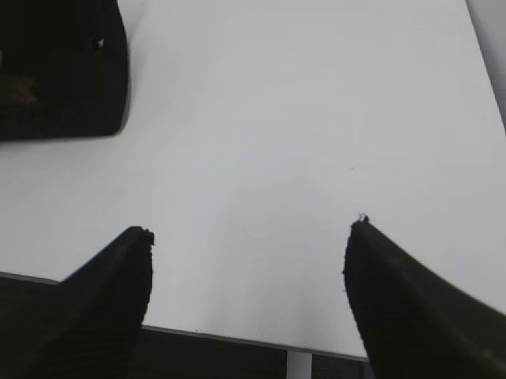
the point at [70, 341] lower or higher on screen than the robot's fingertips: lower
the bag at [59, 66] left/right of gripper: left
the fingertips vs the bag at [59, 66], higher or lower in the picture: lower
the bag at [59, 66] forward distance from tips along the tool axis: 24 centimeters
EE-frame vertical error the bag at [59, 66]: 2 centimeters up
